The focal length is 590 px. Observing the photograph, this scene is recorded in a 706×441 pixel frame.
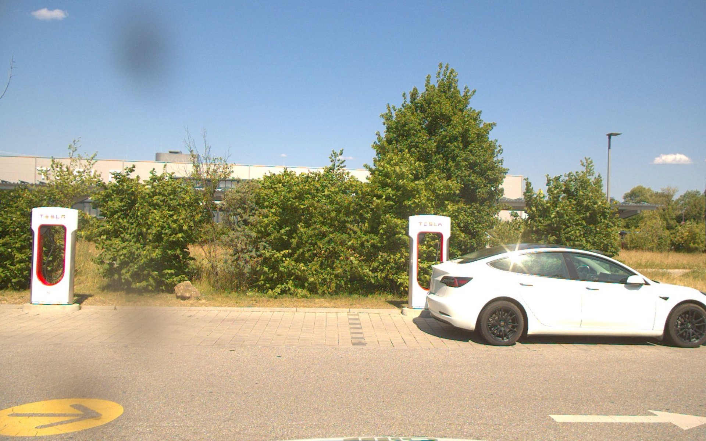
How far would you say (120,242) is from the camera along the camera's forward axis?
13.3 m

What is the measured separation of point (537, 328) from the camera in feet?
29.1

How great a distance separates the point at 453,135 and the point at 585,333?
25.7ft

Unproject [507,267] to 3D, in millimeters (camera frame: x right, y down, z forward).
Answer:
(2254, 730, 9003)

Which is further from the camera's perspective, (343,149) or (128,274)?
(343,149)

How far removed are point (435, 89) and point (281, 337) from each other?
964 centimetres

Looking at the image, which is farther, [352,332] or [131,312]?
[131,312]

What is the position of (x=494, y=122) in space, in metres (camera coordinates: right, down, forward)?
(3.94, -2.64, 17.32)

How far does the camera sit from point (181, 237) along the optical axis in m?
13.0

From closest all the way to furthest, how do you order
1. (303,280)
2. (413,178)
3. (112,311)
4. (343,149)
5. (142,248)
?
(112,311), (142,248), (303,280), (413,178), (343,149)

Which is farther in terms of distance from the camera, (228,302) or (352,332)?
(228,302)

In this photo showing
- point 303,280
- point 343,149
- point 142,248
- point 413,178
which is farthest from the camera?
point 343,149

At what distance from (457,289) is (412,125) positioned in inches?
315

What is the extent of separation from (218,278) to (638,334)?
900 cm

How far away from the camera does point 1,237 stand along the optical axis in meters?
13.3

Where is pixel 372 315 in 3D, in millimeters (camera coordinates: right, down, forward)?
(254, 1728, 10915)

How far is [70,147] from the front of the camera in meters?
31.3

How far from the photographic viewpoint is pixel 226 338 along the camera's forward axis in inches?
353

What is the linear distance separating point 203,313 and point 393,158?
23.9 ft

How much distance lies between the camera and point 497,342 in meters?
8.83

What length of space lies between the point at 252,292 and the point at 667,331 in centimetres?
845

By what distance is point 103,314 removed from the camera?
10642 mm

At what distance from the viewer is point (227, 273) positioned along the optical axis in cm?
1376
